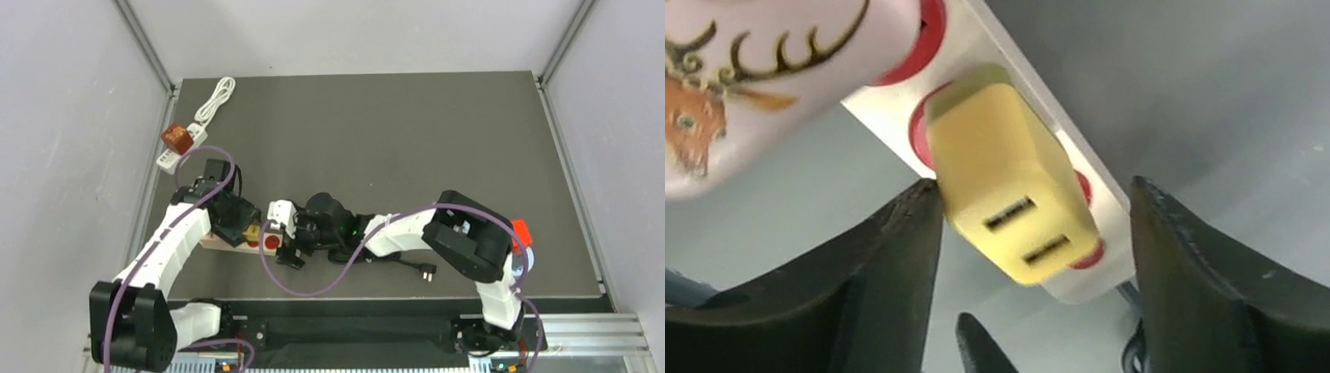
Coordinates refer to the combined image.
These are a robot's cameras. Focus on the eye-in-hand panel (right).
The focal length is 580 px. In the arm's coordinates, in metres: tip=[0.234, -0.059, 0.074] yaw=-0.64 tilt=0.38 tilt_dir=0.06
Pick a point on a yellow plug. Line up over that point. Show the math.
Yellow plug: at (1001, 182)
Spot straight below the gripper: (1034, 190)
Error right in the image ≈ -0.010 m
Error up in the image ≈ 0.015 m
Image right, in the arm's axes = (cos(yaw), sin(yaw)) = (cos(-0.64), sin(-0.64)) = (0.802, -0.597)
Image up, in the arm's axes = (-sin(yaw), cos(yaw)) = (0.597, 0.802)
Move = error right * image right + error up * image up = -0.010 * (0.802, -0.597) + 0.015 * (0.597, 0.802) = (0.001, 0.018) m
Target = tip + move = (0.234, -0.059) + (0.001, 0.018) = (0.235, -0.041) m
Length of the move = sqrt(0.001^2 + 0.018^2) = 0.018 m
Lined up to begin with (within 0.02 m)? 0.018 < 0.02, so yes
